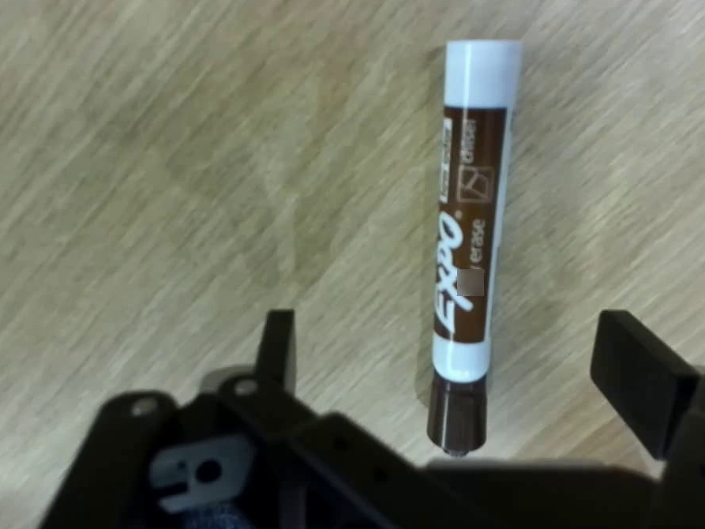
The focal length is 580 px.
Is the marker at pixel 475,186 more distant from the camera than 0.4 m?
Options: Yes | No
No
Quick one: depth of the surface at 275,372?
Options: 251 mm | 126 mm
126 mm
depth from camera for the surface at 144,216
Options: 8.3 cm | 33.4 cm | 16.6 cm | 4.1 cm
16.6 cm
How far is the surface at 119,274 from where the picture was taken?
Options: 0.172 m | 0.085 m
0.172 m
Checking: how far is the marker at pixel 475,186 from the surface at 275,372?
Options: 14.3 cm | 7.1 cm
7.1 cm
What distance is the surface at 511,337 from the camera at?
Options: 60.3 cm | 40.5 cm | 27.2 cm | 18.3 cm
18.3 cm
